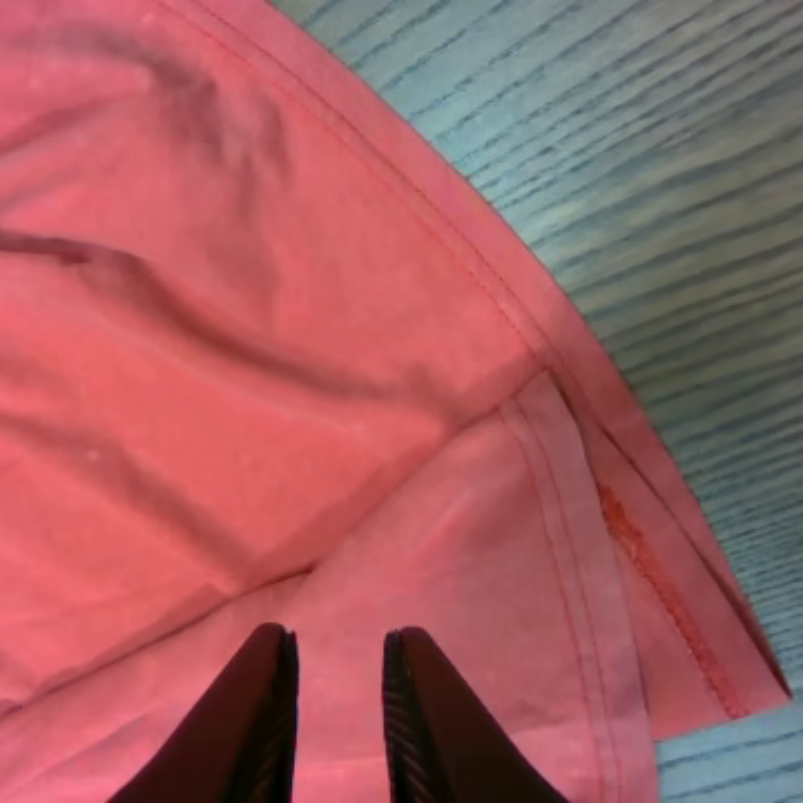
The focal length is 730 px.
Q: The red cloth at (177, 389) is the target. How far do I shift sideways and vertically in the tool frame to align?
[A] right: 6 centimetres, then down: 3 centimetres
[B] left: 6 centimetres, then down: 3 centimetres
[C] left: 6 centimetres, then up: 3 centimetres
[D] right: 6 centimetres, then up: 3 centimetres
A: [B] left: 6 centimetres, then down: 3 centimetres
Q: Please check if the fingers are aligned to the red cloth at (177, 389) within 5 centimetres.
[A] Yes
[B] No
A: [B] No
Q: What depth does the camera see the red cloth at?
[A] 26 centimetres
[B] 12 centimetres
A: [A] 26 centimetres
